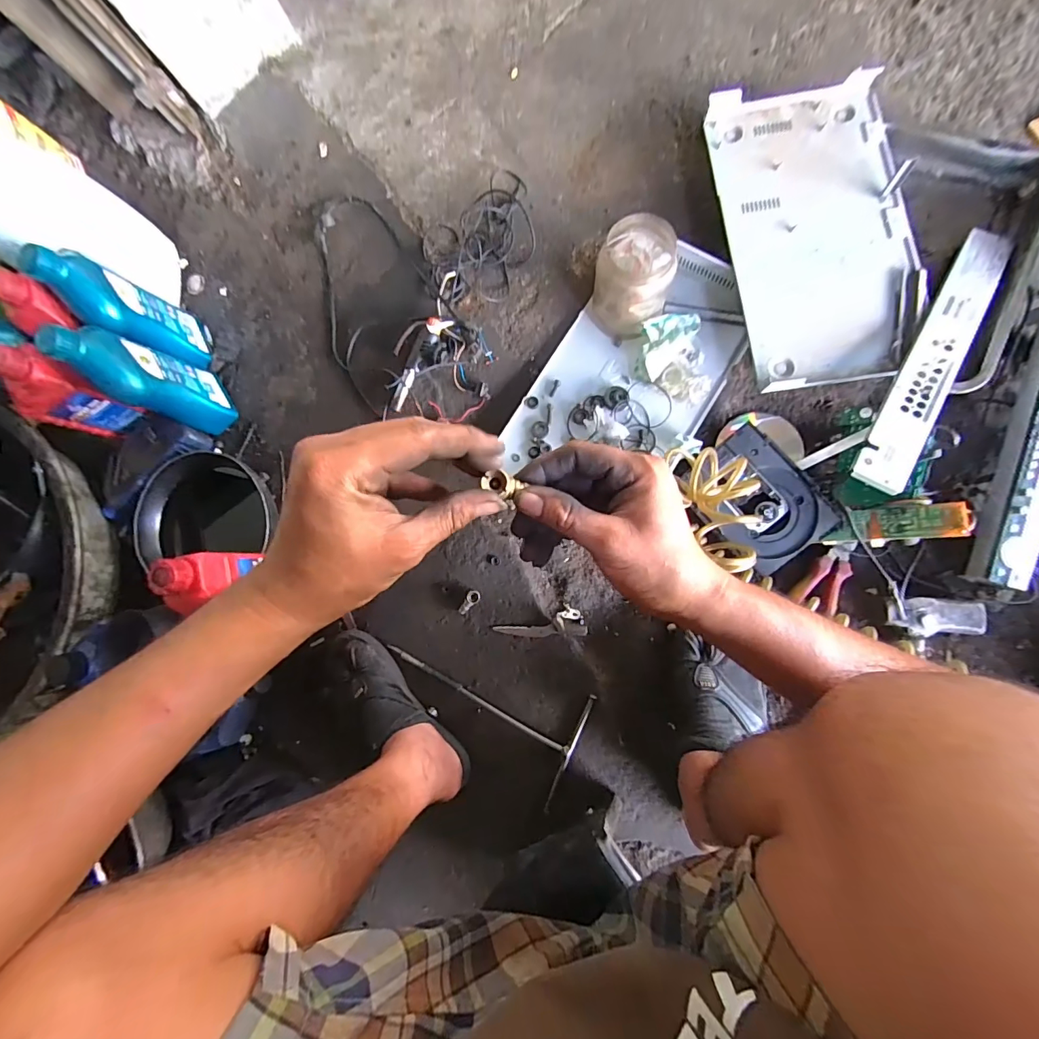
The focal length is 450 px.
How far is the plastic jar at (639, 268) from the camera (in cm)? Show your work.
Edge pixels: (654, 214), (610, 336)
True size ~ 17.7 cm
Apparent size = sqrt((654 - 610)**2 + (336 - 214)**2) = 130 px
Depth = focal length * true size / apparent size = 450 * 17.7 / 130 = 61.3 cm
